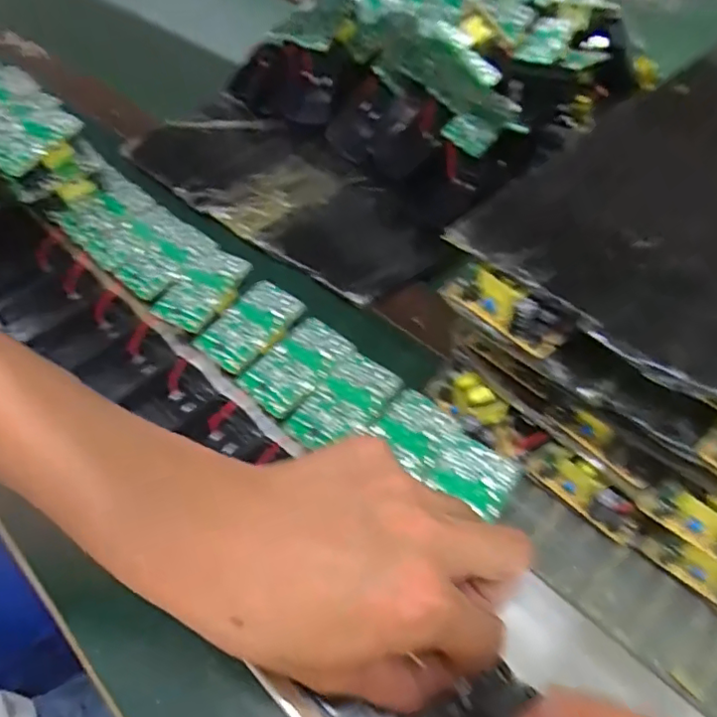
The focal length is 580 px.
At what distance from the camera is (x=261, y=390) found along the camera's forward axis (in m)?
0.328

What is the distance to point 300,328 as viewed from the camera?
349mm

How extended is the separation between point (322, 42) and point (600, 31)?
260mm

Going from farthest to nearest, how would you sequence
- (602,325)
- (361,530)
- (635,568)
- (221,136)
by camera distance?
1. (221,136)
2. (635,568)
3. (602,325)
4. (361,530)

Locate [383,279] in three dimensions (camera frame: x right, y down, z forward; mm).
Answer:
(21, -65, 471)

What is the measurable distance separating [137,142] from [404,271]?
1.111ft

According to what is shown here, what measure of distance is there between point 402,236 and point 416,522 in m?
0.329

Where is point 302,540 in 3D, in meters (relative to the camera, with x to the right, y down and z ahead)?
(-0.020, 0.064, 0.201)

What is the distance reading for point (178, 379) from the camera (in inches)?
14.00

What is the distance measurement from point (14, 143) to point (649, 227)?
1.331 ft

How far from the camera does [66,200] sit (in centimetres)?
42.2

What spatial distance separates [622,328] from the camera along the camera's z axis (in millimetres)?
265

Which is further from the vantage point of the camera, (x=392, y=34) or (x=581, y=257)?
(x=392, y=34)

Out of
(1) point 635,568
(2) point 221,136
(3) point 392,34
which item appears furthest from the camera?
(2) point 221,136

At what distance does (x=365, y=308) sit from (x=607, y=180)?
196mm

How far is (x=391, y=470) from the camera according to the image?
0.220 metres

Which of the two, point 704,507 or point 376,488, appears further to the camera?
point 704,507

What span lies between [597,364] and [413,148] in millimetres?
310

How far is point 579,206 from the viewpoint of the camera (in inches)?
12.21

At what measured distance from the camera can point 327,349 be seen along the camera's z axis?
1.113ft

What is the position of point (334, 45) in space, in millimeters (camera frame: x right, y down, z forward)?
(-23, -294, 541)

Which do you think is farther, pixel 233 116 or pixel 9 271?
pixel 233 116

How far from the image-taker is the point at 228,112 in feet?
2.054
